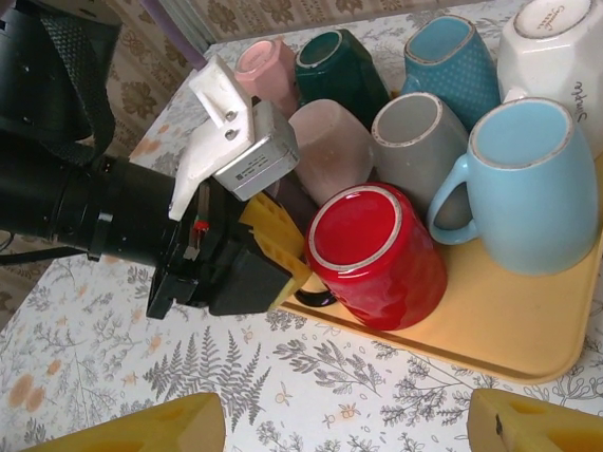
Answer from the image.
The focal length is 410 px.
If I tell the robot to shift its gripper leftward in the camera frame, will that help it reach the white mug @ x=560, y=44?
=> no
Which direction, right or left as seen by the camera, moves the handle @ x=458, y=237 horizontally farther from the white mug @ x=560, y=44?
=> left
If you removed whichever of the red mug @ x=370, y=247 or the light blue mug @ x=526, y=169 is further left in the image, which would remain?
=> the light blue mug
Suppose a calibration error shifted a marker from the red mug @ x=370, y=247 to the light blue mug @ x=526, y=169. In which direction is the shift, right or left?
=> right
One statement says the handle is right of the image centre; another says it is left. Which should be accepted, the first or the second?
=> the first
